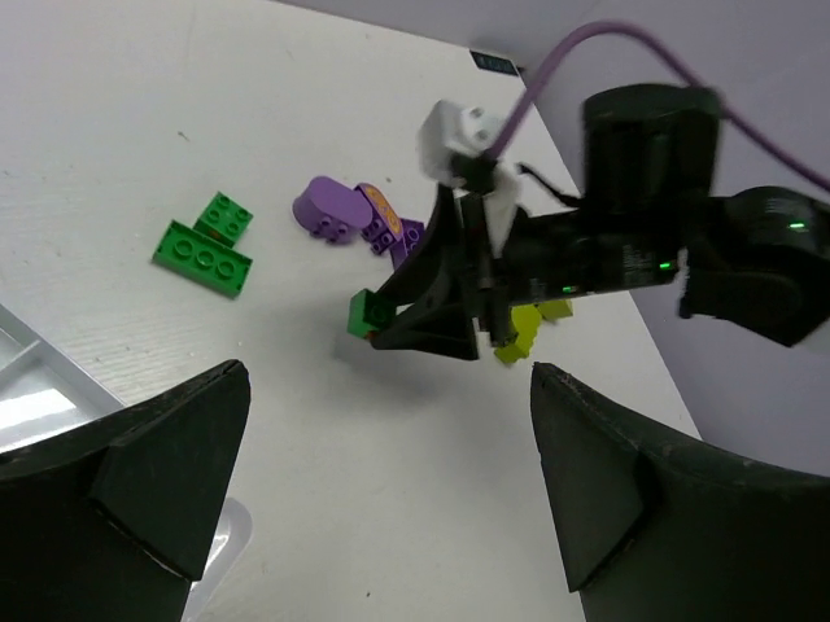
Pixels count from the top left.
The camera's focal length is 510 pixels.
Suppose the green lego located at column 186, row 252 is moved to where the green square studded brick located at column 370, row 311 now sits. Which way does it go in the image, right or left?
right

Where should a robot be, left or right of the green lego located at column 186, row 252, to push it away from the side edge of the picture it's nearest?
left

